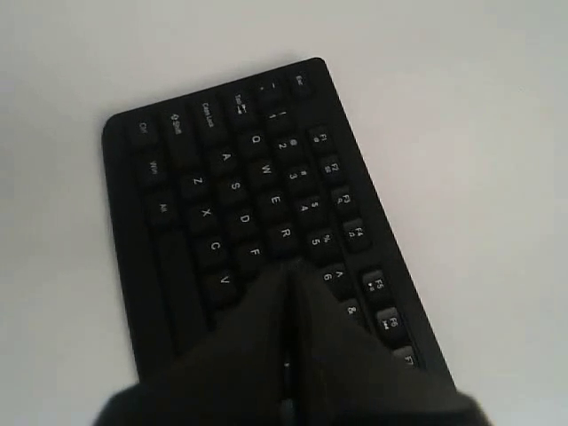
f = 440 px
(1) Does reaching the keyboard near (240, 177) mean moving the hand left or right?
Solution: left
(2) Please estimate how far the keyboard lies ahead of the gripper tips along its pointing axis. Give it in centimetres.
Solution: 12.9 cm
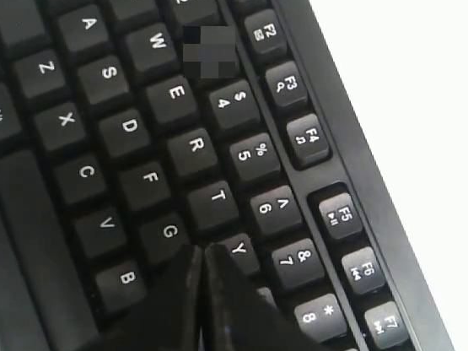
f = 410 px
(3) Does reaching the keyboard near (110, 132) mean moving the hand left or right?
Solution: left
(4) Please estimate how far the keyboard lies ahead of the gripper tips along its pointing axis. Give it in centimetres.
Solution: 3.5 cm
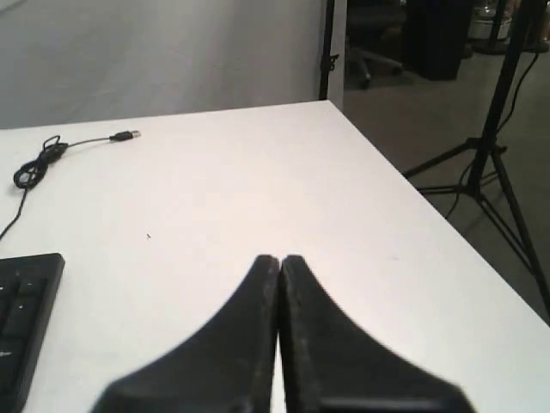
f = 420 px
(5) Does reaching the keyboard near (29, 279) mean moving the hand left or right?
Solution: left
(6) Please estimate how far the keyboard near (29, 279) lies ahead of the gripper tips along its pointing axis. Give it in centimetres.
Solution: 18.4 cm
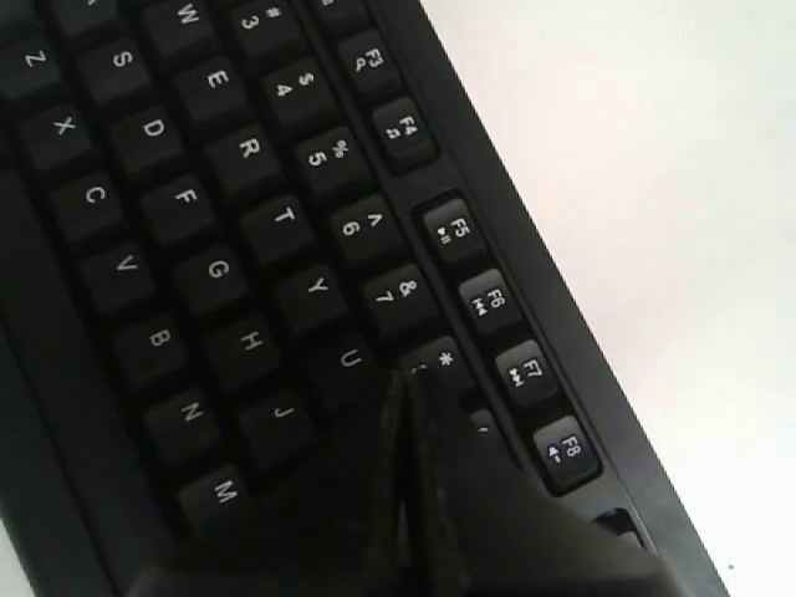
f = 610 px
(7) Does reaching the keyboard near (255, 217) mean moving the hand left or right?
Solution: left
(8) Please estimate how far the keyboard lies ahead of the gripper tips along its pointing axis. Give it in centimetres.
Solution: 4.1 cm
